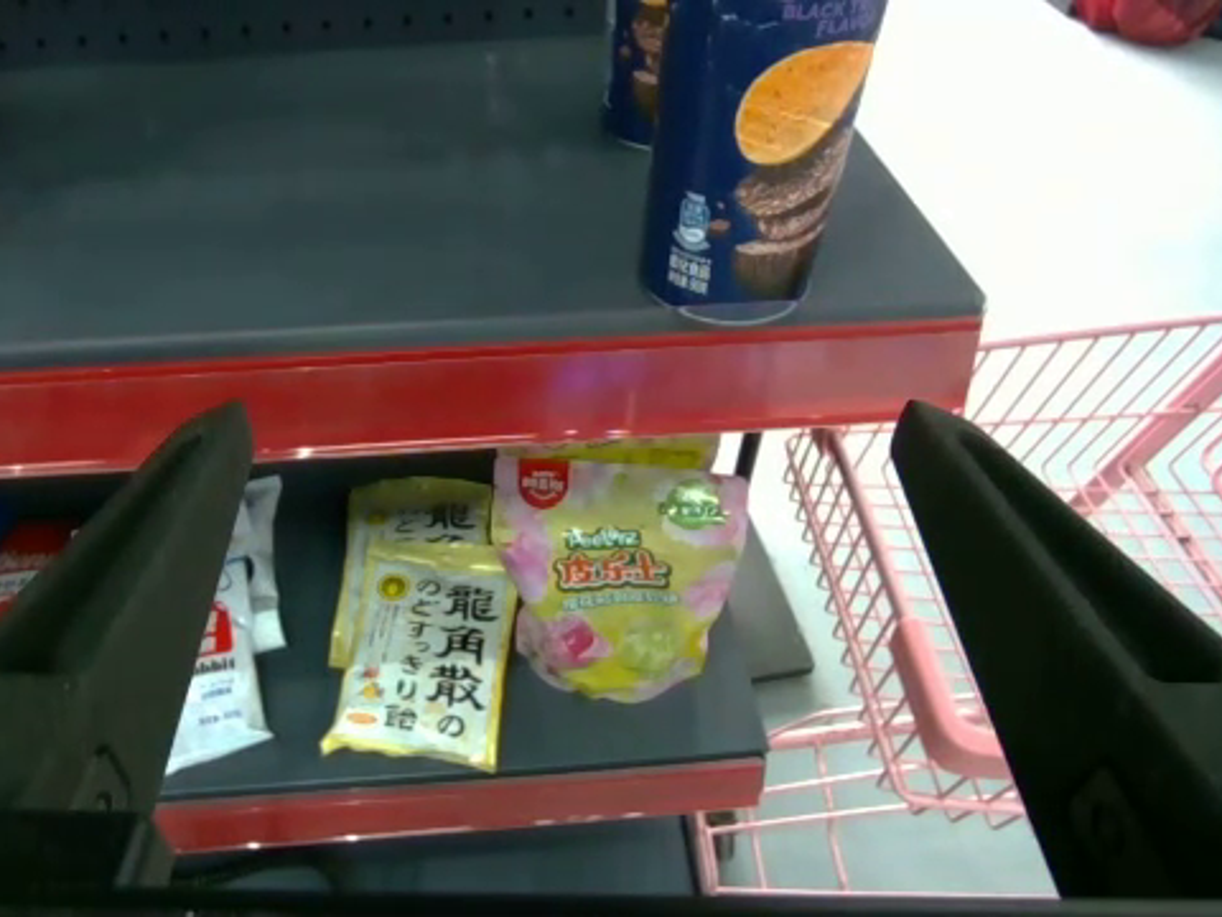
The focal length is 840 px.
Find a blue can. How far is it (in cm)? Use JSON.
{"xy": [770, 59], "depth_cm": 23.9}
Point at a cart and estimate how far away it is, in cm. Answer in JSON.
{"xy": [1205, 385], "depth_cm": 62.5}
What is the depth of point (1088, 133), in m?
2.096
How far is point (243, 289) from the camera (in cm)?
33.1
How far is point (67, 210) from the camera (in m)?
0.388
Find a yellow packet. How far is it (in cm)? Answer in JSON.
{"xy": [418, 709], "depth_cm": 63.8}
